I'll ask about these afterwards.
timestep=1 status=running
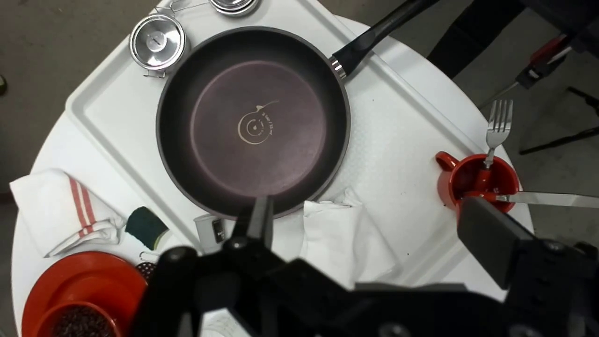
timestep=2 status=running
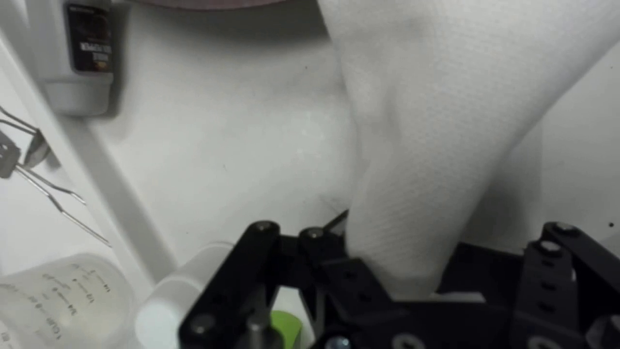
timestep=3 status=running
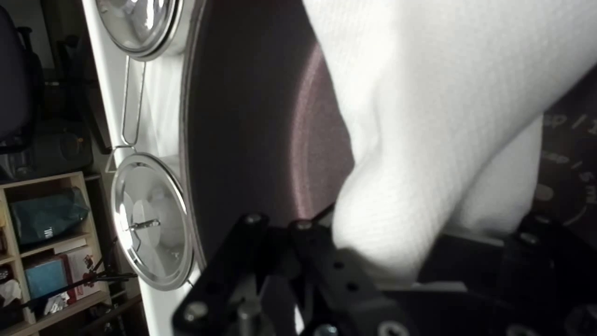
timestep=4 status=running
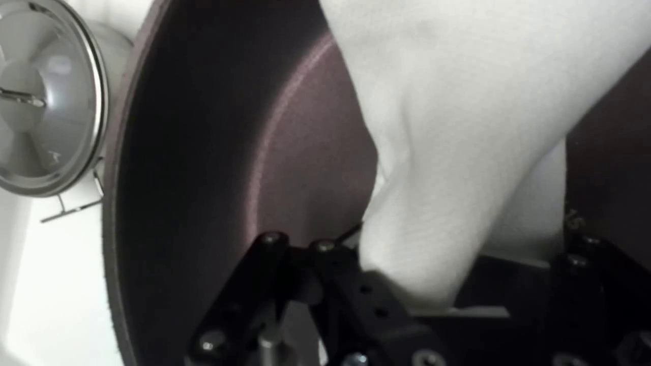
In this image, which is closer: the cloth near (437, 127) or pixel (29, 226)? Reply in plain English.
That would be the cloth near (437, 127).
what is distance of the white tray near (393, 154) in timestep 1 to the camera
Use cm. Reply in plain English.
The depth is 57.5 centimeters.
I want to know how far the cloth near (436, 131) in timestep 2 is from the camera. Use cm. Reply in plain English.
I'd say 10.3 centimeters.
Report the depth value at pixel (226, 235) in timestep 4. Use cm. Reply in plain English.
Maybe 19.6 centimeters.
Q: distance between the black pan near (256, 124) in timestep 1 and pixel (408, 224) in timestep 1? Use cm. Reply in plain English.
Roughly 31.1 centimeters.
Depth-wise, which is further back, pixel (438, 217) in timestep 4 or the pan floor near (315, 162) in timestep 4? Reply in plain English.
I'd go with the pan floor near (315, 162) in timestep 4.
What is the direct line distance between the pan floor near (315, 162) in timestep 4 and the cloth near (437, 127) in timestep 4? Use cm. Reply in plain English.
8.8 centimeters
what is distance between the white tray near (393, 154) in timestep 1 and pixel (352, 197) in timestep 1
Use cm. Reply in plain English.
Roughly 10.2 centimeters in a straight line.
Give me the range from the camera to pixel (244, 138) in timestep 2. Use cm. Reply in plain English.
I'd say 23.3 centimeters.
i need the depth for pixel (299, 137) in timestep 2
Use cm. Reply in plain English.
It's 22.7 centimeters away.
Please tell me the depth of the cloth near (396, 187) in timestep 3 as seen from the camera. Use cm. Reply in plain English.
10.3 centimeters from the camera.
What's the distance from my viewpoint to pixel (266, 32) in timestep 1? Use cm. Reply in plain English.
Its depth is about 56.7 centimeters.
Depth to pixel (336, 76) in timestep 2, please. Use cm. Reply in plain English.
The camera is 21.9 centimeters from pixel (336, 76) in timestep 2.
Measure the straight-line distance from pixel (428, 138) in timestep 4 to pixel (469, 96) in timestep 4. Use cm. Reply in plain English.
1.5 centimeters or so.
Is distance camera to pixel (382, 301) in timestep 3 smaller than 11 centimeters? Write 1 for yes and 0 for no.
1
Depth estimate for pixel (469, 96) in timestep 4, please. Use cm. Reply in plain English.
Close to 10.0 centimeters.
